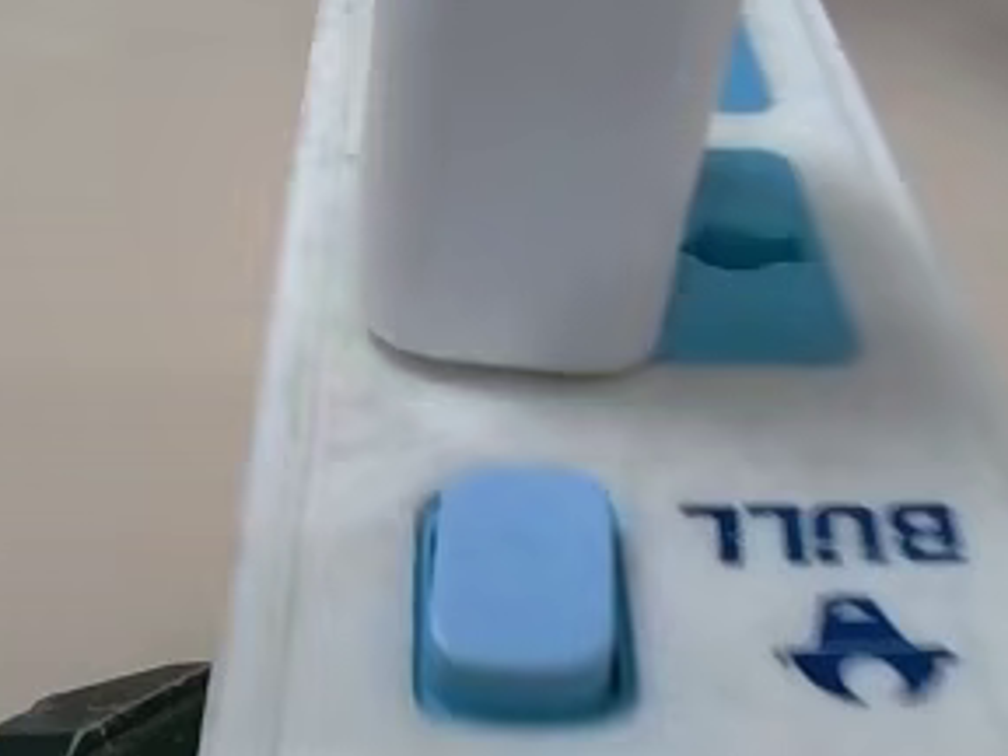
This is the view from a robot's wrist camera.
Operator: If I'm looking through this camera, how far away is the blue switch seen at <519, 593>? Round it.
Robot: Around 8 cm.
